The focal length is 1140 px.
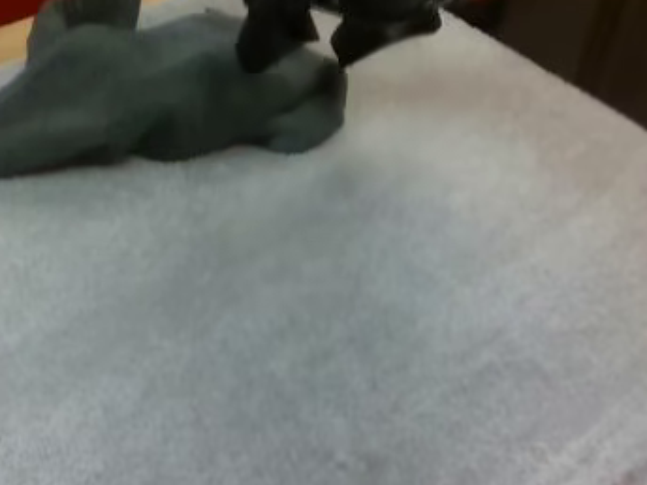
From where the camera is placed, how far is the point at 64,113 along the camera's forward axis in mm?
613

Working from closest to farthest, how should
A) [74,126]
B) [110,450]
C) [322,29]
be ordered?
[110,450], [74,126], [322,29]

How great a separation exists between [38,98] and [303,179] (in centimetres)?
15.2

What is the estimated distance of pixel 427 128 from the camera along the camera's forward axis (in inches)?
27.50

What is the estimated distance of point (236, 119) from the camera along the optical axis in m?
0.646

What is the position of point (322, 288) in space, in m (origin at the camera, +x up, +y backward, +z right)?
(-0.024, -0.590, 0.000)

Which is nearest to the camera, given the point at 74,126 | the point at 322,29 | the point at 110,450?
the point at 110,450

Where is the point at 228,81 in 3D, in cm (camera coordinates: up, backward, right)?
(8.9, -63.7, -5.3)

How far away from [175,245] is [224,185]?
5.7 centimetres

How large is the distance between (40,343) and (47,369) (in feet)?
0.056

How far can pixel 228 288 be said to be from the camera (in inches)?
22.86

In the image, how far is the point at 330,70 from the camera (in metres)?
0.664

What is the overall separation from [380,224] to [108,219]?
148 millimetres

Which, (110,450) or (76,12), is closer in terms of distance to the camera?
(110,450)

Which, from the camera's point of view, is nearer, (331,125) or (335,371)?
(335,371)

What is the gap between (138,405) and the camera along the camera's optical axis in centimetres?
51.9

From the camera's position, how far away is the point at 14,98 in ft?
2.000

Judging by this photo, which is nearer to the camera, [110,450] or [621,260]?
[110,450]

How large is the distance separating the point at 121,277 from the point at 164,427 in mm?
98

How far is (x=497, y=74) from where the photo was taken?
0.748m

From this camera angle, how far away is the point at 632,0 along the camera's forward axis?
4.333 feet

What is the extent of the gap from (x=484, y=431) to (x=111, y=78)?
273 mm

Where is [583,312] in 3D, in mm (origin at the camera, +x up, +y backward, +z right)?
(-37, -601, 133)
